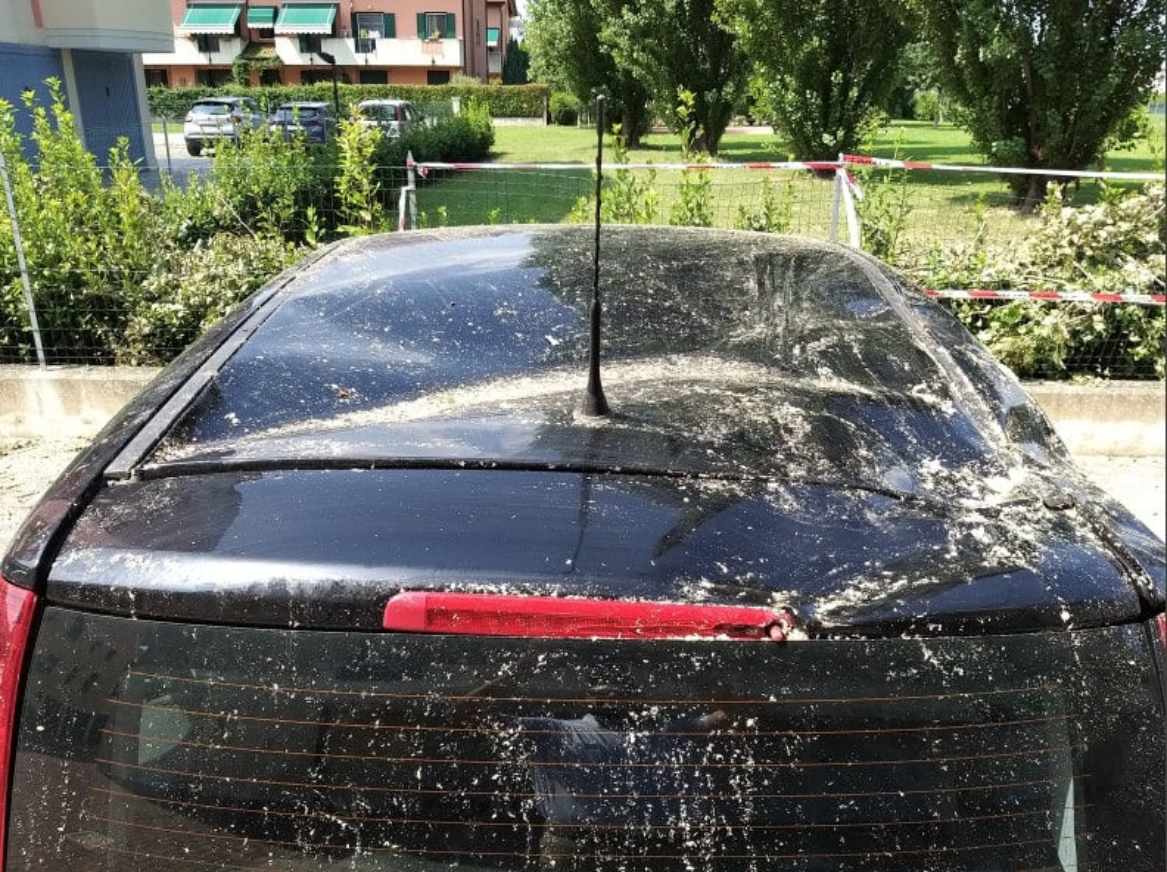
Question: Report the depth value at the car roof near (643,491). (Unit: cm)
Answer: Approximately 147.9 centimetres.

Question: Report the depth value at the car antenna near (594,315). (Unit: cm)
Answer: Approximately 159.4 centimetres.

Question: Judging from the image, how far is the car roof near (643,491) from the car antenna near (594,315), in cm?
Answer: That's roughly 24.3 centimetres.

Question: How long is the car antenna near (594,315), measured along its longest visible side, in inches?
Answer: Maybe 15.0 inches.

